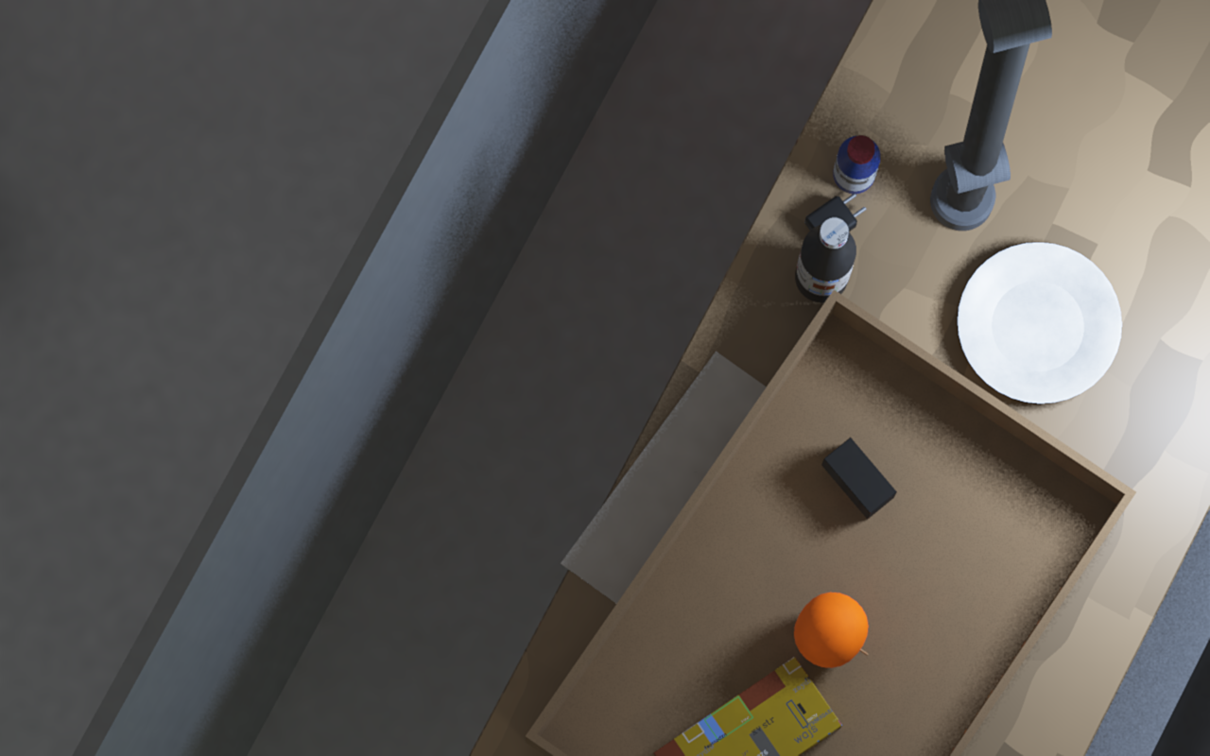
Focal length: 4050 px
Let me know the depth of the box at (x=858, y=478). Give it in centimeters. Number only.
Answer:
447
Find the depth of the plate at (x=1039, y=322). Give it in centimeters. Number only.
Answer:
455
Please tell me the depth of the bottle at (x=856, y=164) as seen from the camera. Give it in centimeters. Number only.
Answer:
448
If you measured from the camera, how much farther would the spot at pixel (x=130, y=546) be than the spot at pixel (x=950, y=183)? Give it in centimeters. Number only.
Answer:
73
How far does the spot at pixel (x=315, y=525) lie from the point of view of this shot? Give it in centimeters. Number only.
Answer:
471
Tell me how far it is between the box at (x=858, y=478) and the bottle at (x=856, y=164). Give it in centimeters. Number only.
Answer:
35
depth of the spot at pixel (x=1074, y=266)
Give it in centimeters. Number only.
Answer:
455
